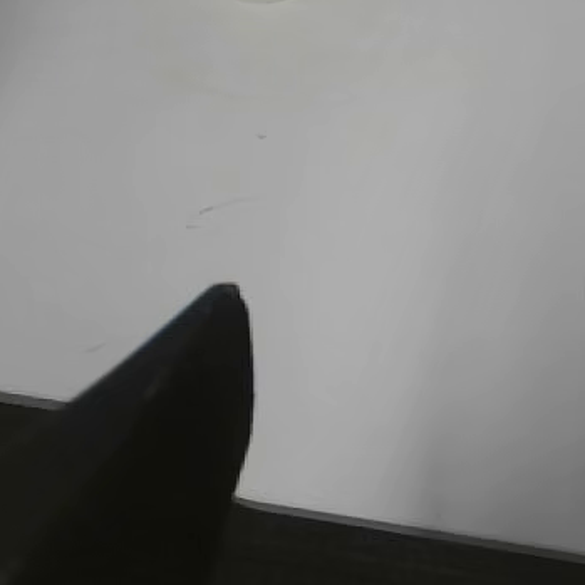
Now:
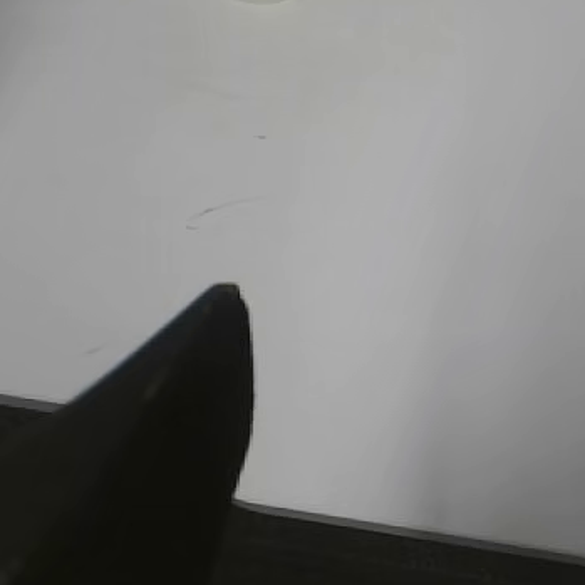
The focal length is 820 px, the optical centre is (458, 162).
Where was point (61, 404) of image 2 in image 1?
[61, 403]
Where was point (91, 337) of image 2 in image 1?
[90, 336]
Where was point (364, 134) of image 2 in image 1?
[364, 134]
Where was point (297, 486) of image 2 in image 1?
[296, 485]
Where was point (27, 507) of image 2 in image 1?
on the gripper
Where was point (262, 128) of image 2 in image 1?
[262, 127]
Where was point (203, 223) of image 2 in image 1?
[203, 222]
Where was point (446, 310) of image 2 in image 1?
[446, 310]
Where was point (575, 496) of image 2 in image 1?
[574, 495]
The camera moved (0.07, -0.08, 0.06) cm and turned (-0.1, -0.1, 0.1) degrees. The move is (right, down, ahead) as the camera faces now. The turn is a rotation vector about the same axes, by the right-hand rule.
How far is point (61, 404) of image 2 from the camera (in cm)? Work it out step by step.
In image 1: (61, 403)
Lens distortion: small
Without the rotation = (61, 403) rotated by (0.1, 0.1, -0.1) degrees = (63, 402)
Parallax in x = 63 - 61 = 2 px, too small to triangulate
Estimated depth ≈ 33.3 cm
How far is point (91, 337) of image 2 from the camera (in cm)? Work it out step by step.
In image 1: (90, 336)
Lens distortion: small
Without the rotation = (90, 336) rotated by (0.1, 0.1, -0.1) degrees = (92, 335)
Parallax in y = 335 - 337 = -2 px, too small to triangulate
Estimated depth ≈ 34.6 cm
